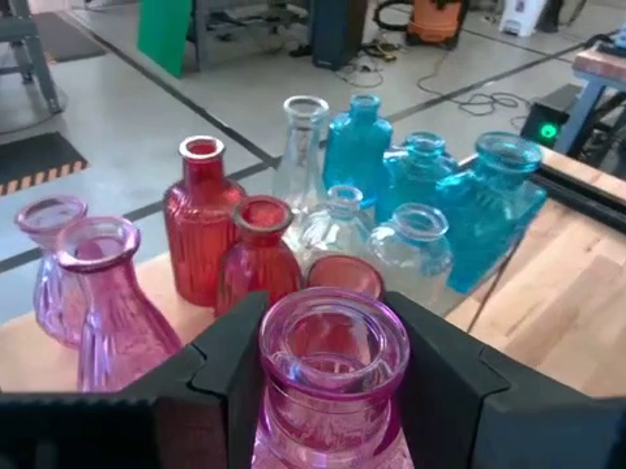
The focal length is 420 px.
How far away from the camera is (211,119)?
9.117ft

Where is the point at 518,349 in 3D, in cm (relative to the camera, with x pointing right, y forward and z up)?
(24.3, 51.1, -13.7)

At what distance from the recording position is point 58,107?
8.651 ft

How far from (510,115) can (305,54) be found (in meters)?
1.864

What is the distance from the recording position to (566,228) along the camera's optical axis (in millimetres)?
712

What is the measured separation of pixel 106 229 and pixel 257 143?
8.187 ft

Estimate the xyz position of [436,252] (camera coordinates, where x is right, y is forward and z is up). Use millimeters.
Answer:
(81, 285, -12)

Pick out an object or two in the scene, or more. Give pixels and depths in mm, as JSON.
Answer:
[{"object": "held vase", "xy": [331, 341], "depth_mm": 93}]

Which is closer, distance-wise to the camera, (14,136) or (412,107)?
(14,136)

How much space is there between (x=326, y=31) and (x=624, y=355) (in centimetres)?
360.6

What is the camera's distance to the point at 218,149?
0.271 m

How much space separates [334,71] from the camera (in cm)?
368.0

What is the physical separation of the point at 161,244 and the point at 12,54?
6.599ft

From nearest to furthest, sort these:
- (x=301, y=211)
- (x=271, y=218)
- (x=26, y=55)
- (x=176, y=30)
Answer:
(x=271, y=218) < (x=301, y=211) < (x=26, y=55) < (x=176, y=30)

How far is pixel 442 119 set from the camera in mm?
3120

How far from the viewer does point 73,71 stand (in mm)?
3176

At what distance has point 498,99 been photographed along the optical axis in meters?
3.522

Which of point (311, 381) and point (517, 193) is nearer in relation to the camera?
point (311, 381)
